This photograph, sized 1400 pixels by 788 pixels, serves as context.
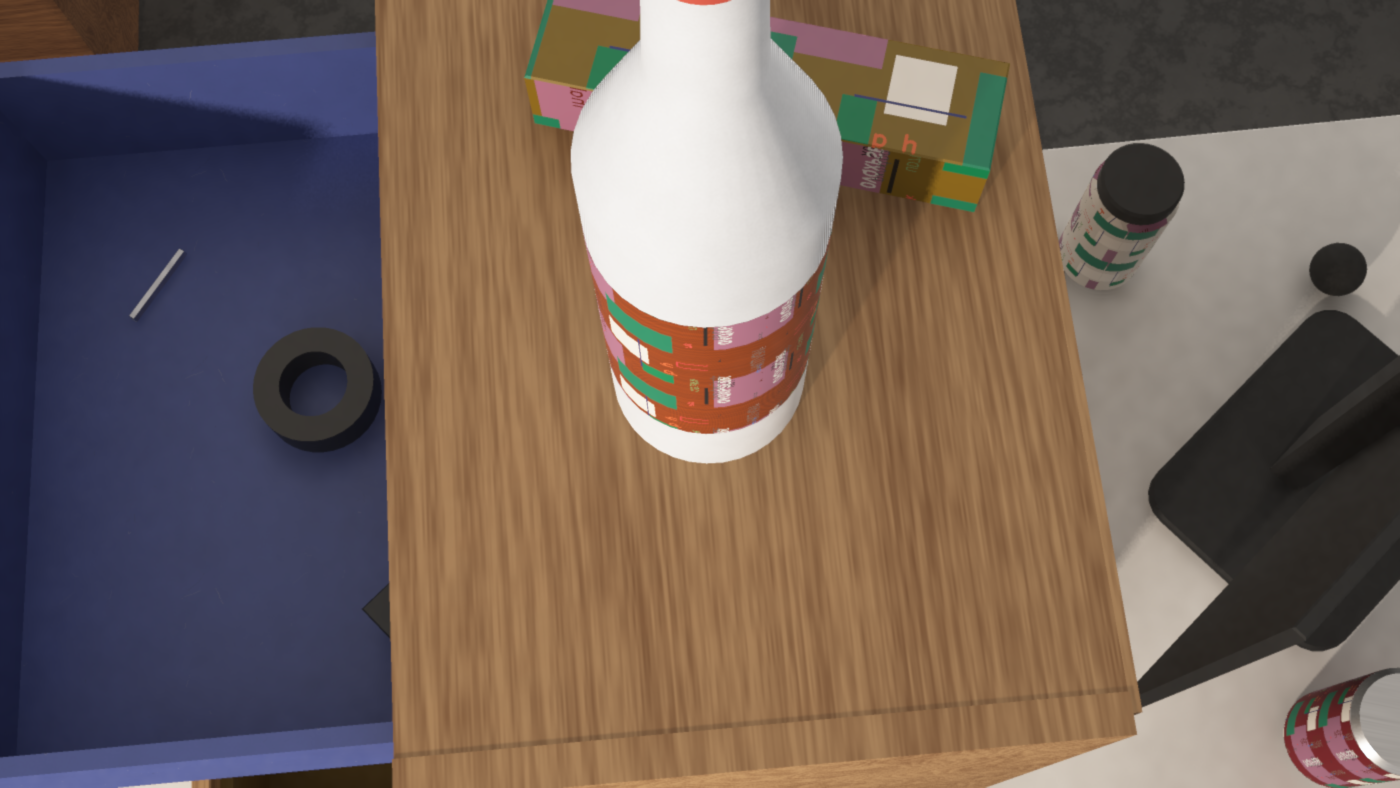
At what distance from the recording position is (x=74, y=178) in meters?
0.752

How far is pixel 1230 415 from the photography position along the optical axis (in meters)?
1.091

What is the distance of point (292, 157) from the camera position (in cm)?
75.5

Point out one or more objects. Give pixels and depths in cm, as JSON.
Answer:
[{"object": "ball", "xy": [1338, 269], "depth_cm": 109.7}, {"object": "can", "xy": [1348, 732], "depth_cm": 92.1}]

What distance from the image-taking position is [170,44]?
221.8 centimetres

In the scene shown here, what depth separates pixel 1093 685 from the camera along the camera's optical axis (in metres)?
0.555

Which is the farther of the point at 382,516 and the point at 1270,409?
the point at 1270,409

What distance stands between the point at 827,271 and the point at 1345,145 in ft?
2.414

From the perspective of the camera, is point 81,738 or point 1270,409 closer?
point 81,738

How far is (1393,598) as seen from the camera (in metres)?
1.058

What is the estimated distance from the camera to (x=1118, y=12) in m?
2.220

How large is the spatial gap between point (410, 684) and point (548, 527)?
0.255 feet

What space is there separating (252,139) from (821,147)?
44.1 centimetres

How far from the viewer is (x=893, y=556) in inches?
22.46

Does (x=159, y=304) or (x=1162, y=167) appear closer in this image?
(x=159, y=304)

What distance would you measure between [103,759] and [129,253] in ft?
0.876

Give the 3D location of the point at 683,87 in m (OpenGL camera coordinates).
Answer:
(-0.004, 0.072, -0.354)

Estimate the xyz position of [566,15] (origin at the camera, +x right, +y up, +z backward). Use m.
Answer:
(-0.054, 0.152, -0.601)
